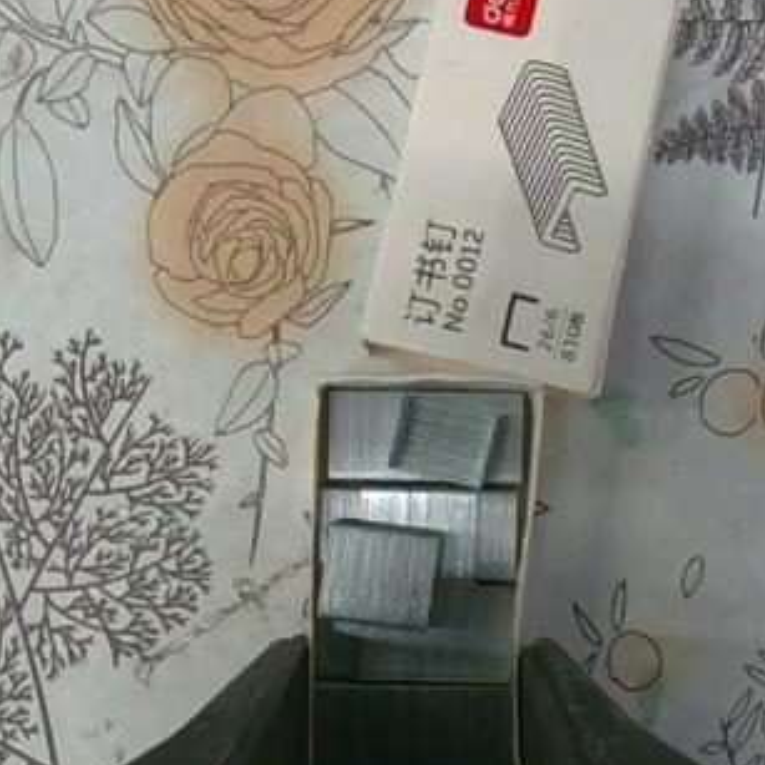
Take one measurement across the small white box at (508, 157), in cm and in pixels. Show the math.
Actual size ≈ 2.9 cm
Edges: (411, 135), (636, 187)
Apparent size = √((636 - 411)² + (187 - 135)²) = 231 px
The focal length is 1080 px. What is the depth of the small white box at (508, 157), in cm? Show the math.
Distance = focal length × actual size / apparent size = 1080 × 2.9 / 231 = 13.6 cm
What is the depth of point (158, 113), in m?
0.151
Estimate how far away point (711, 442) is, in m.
0.154
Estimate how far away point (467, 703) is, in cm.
14.0
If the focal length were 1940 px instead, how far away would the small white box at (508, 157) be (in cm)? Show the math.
Distance = focal length × actual size / apparent size = 1940 × 2.9 / 231 = 24.4 cm
